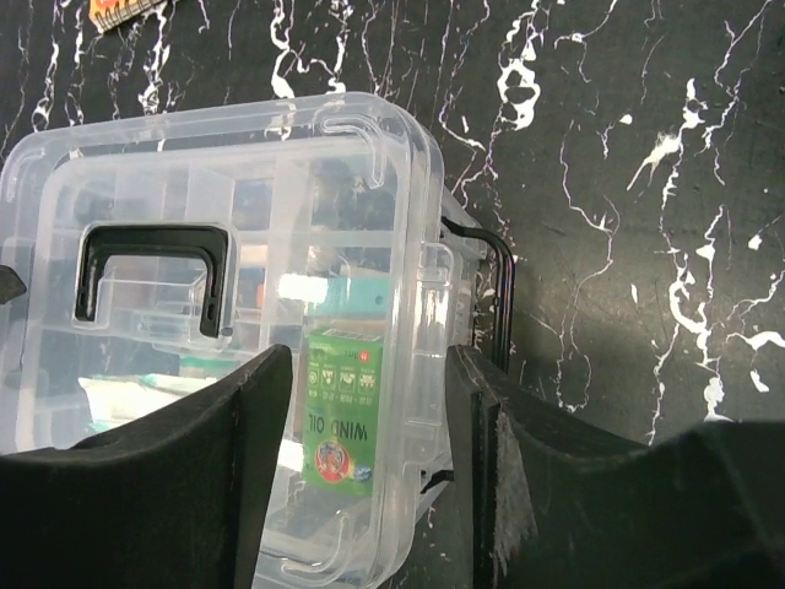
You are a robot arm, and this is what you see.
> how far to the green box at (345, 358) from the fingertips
About 0.025 metres
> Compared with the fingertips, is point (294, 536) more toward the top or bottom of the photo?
Bottom
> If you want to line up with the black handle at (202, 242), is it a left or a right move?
Left
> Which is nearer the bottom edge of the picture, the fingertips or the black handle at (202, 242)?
The fingertips
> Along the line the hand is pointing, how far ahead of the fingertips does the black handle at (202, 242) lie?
About 0.063 metres
